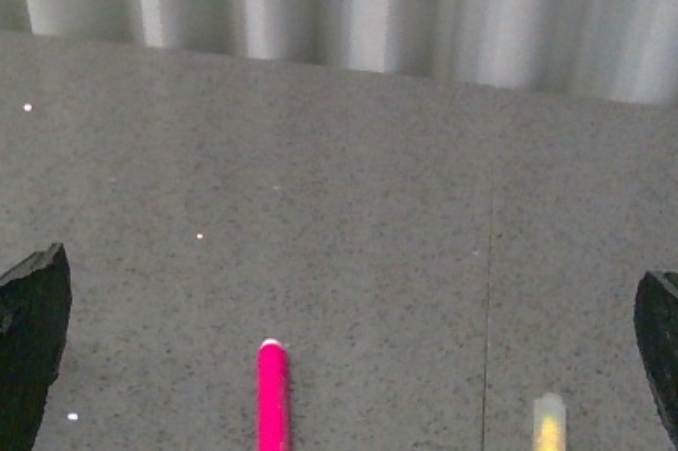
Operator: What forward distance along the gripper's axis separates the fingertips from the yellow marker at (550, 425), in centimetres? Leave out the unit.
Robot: 14.8
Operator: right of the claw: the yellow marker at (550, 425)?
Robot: yes
